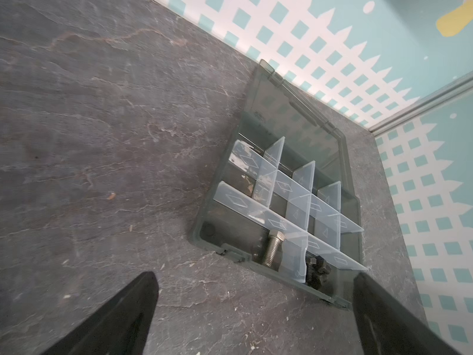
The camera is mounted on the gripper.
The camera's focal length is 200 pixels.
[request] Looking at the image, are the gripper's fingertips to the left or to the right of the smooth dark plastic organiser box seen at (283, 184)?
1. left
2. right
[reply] 1
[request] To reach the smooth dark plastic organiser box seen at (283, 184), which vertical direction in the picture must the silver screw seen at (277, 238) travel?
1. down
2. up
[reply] 2
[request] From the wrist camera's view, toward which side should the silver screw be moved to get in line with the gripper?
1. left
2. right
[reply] 1
